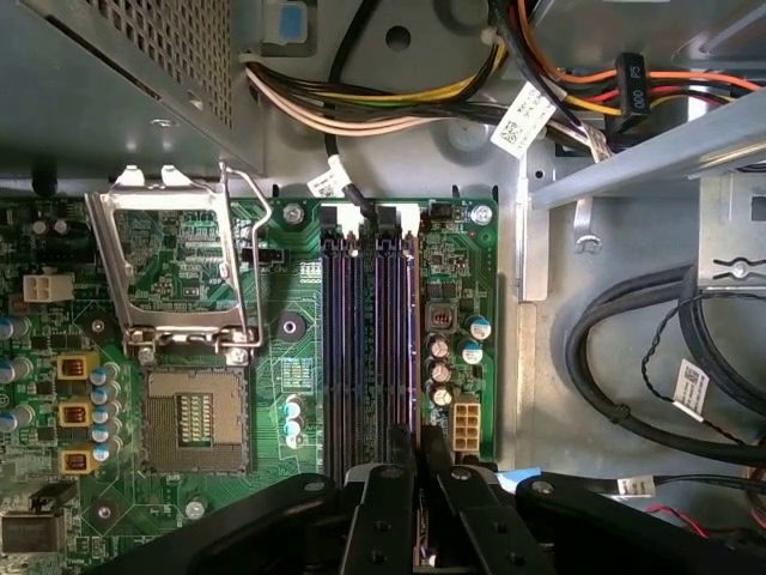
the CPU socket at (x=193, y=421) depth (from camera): 184 mm
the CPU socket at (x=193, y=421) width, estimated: 40 mm
